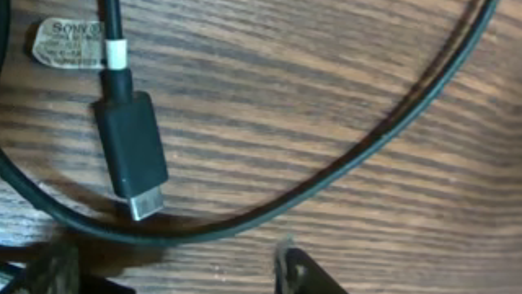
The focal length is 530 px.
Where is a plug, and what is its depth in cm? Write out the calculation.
Location: (126, 121)
Edge pixels: (114, 69), (148, 214)
Apparent size = sqrt((148 - 114)^2 + (214 - 69)^2) = 149 px
Physical size: about 3.3 cm
Depth = focal length * physical size / apparent size = 530 * 3.3 / 149 = 11.7 cm
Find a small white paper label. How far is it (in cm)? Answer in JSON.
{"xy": [69, 41], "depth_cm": 10.7}
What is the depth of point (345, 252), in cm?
15.0
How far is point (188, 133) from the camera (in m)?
0.126
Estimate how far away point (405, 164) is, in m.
0.149
